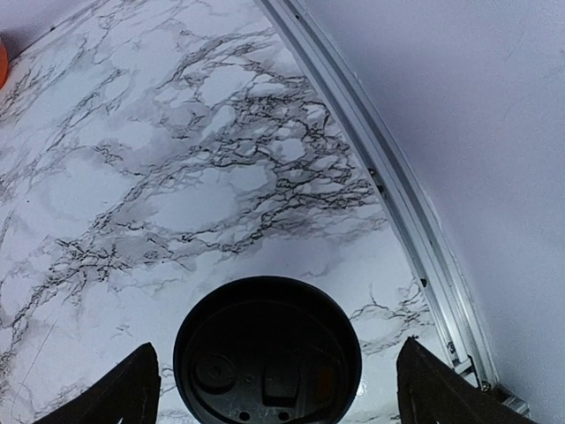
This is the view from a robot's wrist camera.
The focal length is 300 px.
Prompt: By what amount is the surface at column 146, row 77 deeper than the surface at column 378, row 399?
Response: approx. 7.3 cm

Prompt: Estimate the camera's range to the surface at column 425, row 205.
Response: approx. 25.6 cm

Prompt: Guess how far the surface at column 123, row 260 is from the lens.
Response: approx. 24.8 cm

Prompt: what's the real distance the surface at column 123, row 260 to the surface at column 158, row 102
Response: approx. 15.7 cm

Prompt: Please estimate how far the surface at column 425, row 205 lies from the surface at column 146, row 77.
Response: approx. 31.1 cm

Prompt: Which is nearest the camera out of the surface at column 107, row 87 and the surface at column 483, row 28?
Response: the surface at column 483, row 28

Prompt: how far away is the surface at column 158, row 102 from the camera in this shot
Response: approx. 28.0 cm

